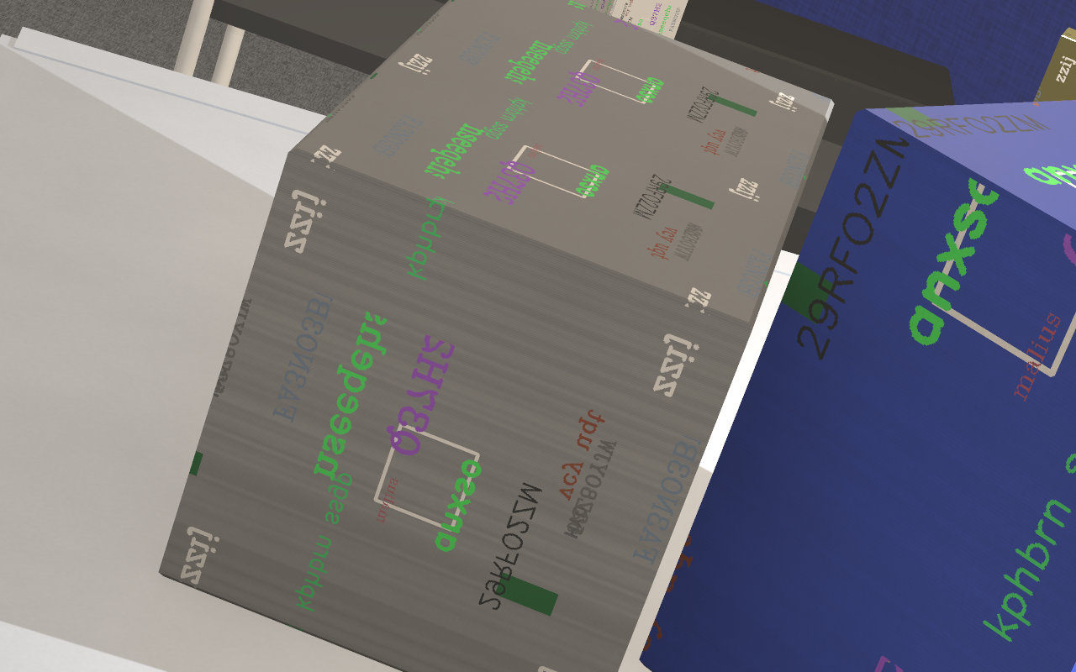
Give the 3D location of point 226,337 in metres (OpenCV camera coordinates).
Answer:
(-0.056, 0.000, 0.475)

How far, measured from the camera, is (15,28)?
13.759 feet

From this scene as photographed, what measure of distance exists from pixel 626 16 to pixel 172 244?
1504mm

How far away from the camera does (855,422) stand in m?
0.384

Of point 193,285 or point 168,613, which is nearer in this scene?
point 168,613

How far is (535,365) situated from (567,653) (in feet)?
0.145

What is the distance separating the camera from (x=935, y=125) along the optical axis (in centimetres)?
38.3

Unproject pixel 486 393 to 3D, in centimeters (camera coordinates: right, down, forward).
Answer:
(-0.7, 0.8, 37.2)

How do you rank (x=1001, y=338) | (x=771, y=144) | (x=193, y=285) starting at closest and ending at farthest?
(x=1001, y=338) → (x=771, y=144) → (x=193, y=285)

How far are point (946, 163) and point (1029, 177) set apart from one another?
0.043ft

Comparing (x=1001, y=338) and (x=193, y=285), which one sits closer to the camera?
(x=1001, y=338)

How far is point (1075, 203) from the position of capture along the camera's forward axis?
37.0 cm

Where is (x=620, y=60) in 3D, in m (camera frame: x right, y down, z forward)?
(0.014, -0.047, 0.455)

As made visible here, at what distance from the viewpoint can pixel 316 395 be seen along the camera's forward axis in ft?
1.238

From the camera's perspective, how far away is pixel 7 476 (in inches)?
15.93

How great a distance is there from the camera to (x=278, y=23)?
6.565 feet

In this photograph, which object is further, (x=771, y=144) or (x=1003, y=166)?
(x=771, y=144)

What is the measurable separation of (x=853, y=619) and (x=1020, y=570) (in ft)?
0.097

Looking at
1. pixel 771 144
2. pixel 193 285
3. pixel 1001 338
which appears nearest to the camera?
pixel 1001 338

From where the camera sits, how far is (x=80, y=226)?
49.8 centimetres

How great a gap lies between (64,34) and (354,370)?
396.5cm

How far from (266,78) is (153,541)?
4.005 m

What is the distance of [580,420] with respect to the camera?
0.371m
